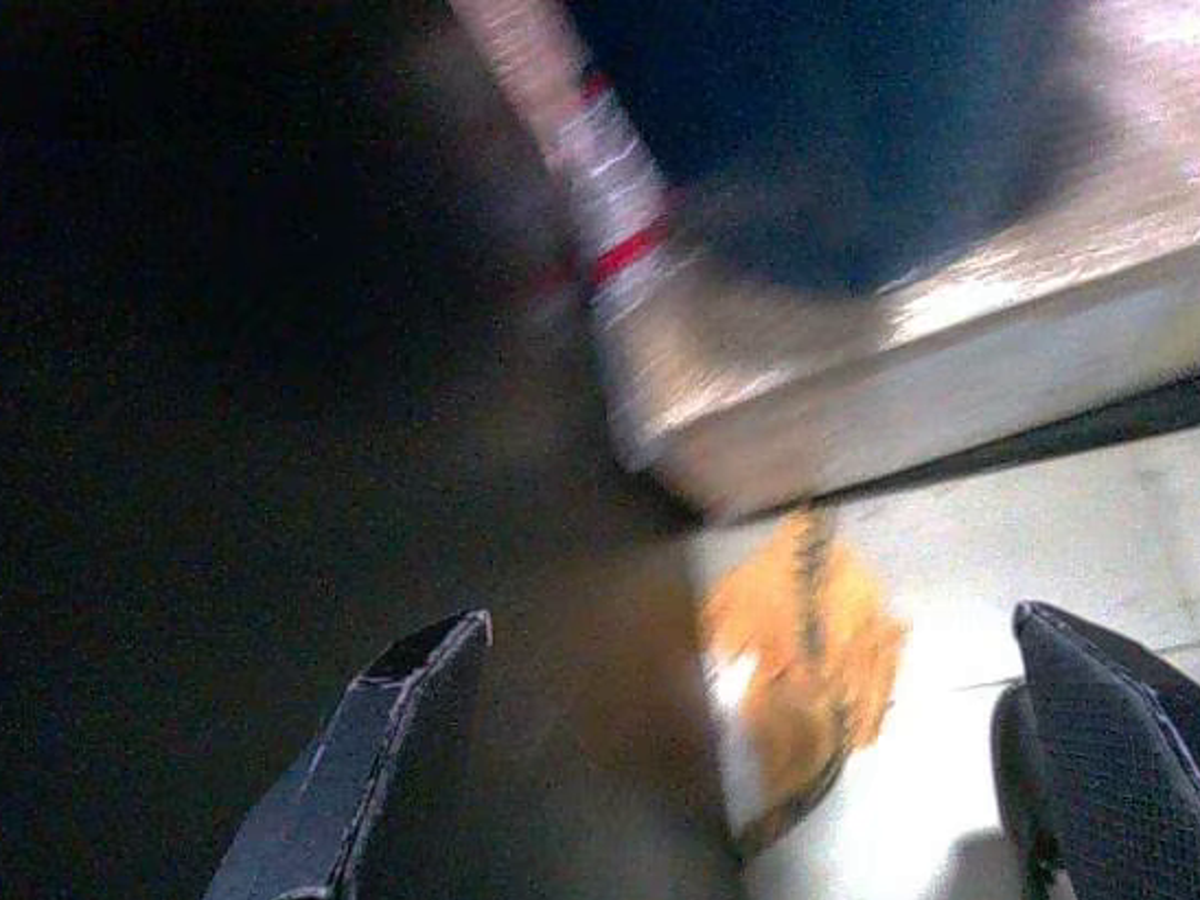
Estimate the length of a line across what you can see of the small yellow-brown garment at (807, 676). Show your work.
Physical size: about 16.0 cm
Edge pixels: (728, 572), (860, 746)
Size in the image = sqrt((860 - 728)^2 + (746 - 572)^2) = 218 px
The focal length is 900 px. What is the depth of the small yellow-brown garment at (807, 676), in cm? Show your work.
Distance = focal length * physical size / size in the image = 900 * 16.0 / 218 = 66.1 cm
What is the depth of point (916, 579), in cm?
66.5
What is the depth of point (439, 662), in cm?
9.7
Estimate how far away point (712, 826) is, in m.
0.596
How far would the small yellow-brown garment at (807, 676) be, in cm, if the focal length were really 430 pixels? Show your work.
Distance = focal length * physical size / size in the image = 430 * 16.0 / 218 = 31.6 cm
